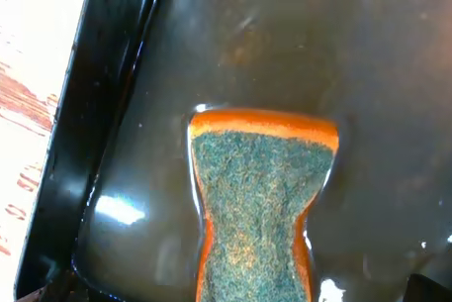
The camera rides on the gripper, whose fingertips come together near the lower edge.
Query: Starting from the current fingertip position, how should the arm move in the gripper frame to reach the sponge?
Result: Move 0.007 metres right, 0.030 metres up and 0.037 metres forward.
